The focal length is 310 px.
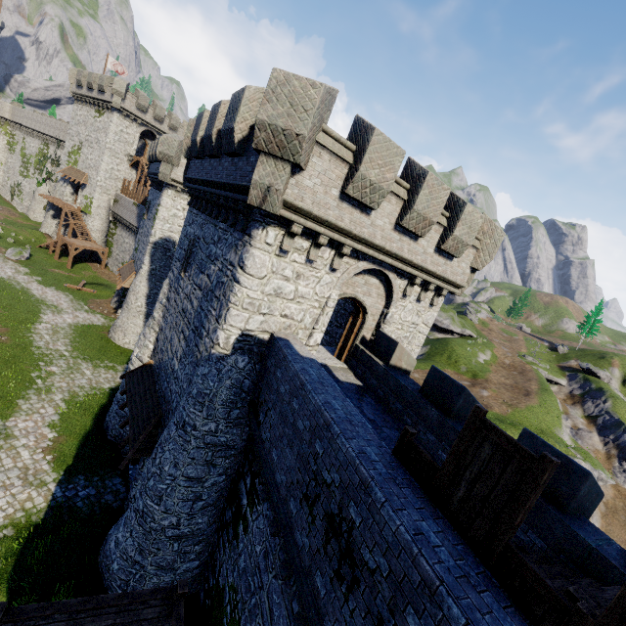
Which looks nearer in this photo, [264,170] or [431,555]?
[431,555]

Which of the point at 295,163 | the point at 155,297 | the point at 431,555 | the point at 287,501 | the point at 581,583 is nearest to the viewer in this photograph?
the point at 431,555

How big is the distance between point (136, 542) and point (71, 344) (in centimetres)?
1925

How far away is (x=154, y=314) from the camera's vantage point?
16703mm

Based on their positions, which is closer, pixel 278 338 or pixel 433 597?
pixel 433 597

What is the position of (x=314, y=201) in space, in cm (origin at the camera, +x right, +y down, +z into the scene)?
(4, -316, 882)

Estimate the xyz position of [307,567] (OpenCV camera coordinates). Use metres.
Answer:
(-0.10, 4.61, 5.67)

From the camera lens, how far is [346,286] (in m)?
11.8

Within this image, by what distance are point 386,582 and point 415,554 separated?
0.69 m

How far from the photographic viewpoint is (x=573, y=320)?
7781 cm

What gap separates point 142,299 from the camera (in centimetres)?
2603

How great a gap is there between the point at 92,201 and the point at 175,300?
1519 inches

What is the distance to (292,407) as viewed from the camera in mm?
7699

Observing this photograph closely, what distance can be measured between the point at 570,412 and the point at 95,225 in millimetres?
70992

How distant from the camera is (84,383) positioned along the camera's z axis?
20.3 metres

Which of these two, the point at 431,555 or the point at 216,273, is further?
the point at 216,273

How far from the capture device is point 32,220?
51906mm

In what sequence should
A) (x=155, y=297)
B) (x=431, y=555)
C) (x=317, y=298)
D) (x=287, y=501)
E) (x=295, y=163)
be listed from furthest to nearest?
(x=155, y=297) → (x=317, y=298) → (x=295, y=163) → (x=287, y=501) → (x=431, y=555)

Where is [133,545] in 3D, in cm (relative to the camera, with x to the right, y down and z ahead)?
(-587, 760, 1023)

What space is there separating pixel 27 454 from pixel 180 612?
11.6 meters

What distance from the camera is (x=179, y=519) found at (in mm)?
10055

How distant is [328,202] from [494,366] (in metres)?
49.0

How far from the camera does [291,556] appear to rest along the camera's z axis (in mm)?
6320
